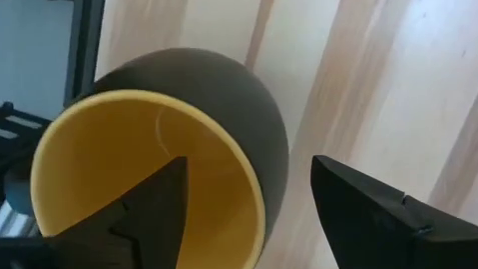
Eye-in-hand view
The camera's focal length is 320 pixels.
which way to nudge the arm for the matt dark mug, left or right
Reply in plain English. Relative to my fingers, the matt dark mug is on my left.
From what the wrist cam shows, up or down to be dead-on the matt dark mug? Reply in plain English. In the wrist camera image, pointing straight at the matt dark mug requires the gripper to move up.
